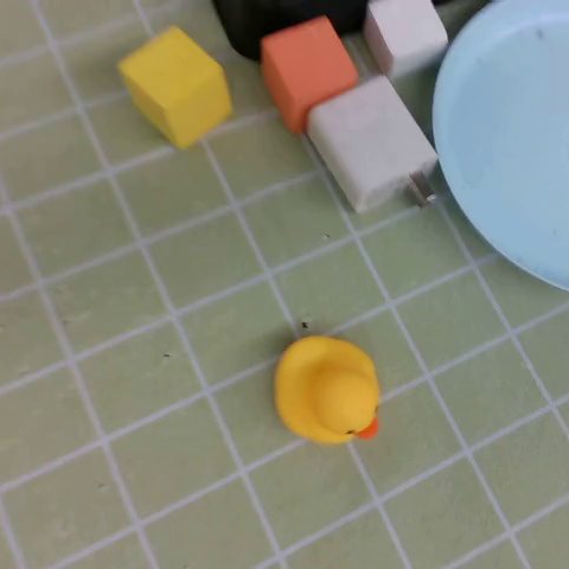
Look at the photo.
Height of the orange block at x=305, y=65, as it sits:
3.3cm.
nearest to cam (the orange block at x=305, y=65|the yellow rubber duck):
The yellow rubber duck.
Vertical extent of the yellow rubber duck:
3.9cm.
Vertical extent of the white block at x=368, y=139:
2.6cm.
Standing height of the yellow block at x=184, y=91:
3.5cm.
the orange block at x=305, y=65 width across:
4.3cm.
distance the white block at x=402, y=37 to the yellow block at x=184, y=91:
11.6cm.
